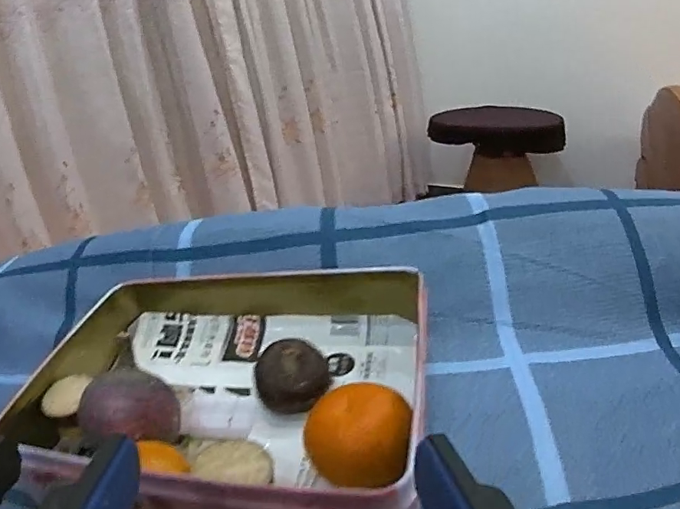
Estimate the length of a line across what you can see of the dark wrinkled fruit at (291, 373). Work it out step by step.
Actual size ≈ 3.9 cm
Opposite edges: (263, 402), (317, 349)
Size in the image = √((317 − 263)² + (402 − 349)²) = 76 px
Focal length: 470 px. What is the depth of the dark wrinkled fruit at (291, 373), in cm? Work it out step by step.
Distance from the camera = focal length × actual size / size in the image = 470 × 3.9 / 76 = 24.1 cm
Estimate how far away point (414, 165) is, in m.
2.325
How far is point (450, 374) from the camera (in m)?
0.243
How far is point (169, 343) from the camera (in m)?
0.309
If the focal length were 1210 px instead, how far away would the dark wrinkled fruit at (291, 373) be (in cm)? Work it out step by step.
Distance from the camera = focal length × actual size / size in the image = 1210 × 3.9 / 76 = 62.1 cm
